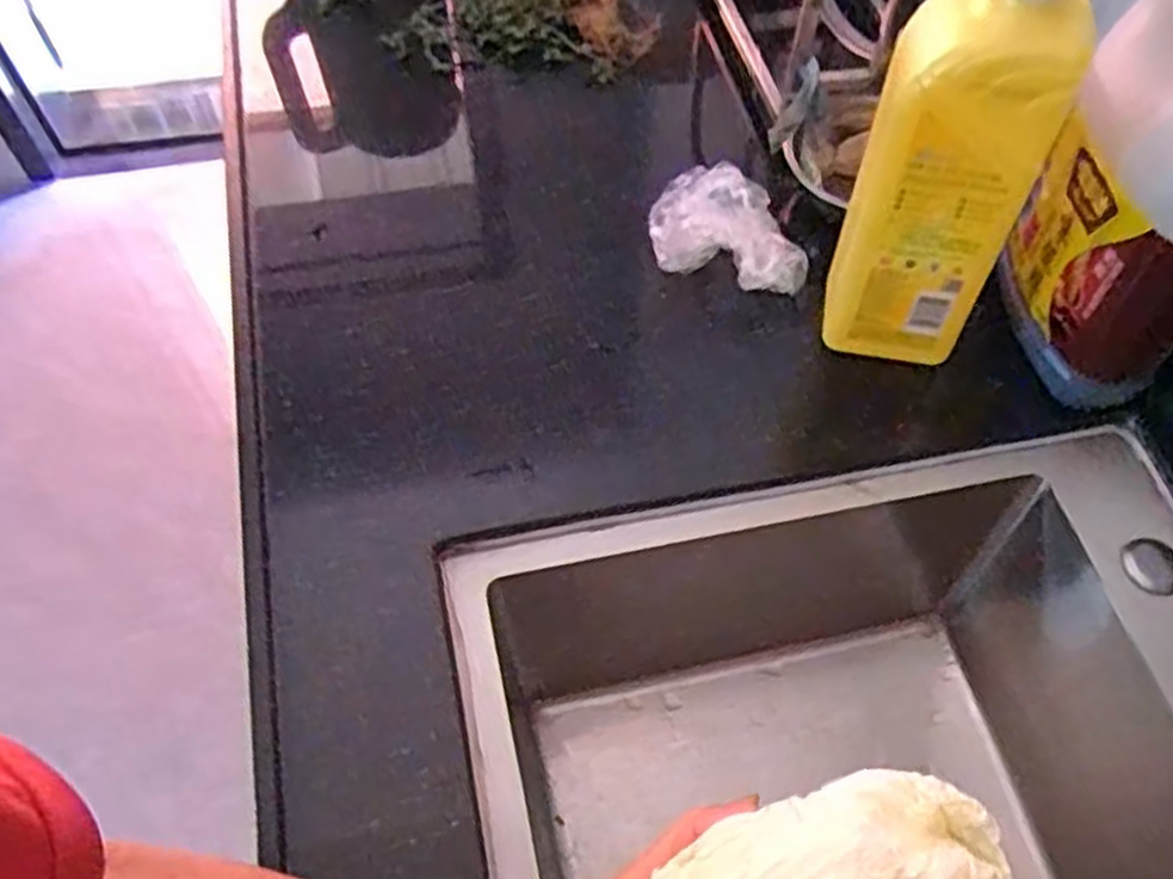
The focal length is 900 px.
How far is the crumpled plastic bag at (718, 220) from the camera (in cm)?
61.7
